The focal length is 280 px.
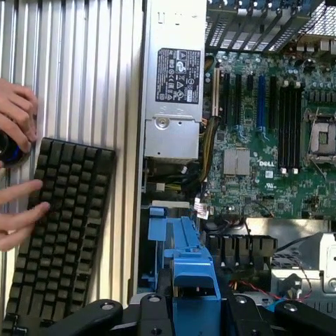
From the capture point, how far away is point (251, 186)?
475mm

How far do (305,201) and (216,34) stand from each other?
1.048 feet

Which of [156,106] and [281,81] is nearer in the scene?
[156,106]

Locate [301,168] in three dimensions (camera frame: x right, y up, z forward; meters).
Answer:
(0.233, -0.001, 0.478)

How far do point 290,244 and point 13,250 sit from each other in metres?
0.475

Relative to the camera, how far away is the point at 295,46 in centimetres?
47.7

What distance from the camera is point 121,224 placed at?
48.1 cm

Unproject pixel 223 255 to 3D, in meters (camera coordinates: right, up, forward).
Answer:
(0.081, -0.127, 0.398)

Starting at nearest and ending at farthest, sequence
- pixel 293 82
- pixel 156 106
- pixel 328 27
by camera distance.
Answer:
pixel 156 106, pixel 328 27, pixel 293 82

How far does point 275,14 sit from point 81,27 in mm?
327

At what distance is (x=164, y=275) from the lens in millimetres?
125

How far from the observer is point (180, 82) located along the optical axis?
326 mm

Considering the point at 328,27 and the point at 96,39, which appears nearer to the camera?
the point at 328,27

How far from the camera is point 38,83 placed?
0.490 meters

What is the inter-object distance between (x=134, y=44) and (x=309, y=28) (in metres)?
0.290

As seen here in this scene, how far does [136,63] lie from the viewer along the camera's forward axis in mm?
500

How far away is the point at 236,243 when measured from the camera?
400 mm

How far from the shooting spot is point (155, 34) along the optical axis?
0.326 m

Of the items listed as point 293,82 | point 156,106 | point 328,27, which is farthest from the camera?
point 293,82

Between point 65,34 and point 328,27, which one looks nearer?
point 328,27

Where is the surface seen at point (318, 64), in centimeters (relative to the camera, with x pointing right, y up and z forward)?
(26.8, 18.4, 48.8)

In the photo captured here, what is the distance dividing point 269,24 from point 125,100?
259 mm

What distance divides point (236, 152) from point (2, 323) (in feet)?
1.576
